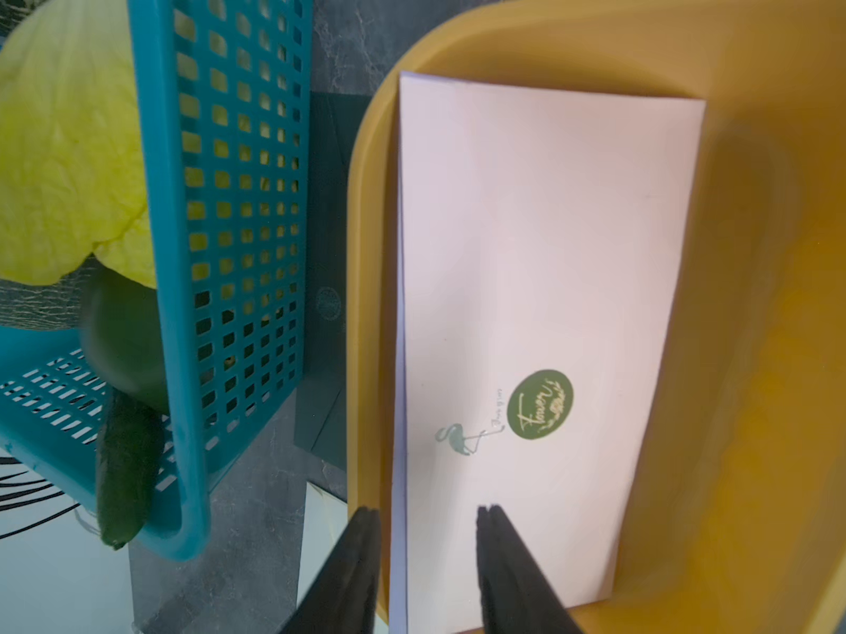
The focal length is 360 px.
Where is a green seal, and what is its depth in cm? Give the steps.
Pixel: (541, 399)
Opposite edges: (515, 434), (564, 375)
Span in pixels = √((564 - 515)² + (434 - 375)²) = 77 px
Physical span ≈ 3.0 cm
Distance = focal length · physical span / span in pixels = 360 · 3.0 / 77 = 14.0 cm
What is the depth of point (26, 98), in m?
0.123
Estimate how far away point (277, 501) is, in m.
0.291
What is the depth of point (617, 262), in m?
0.136
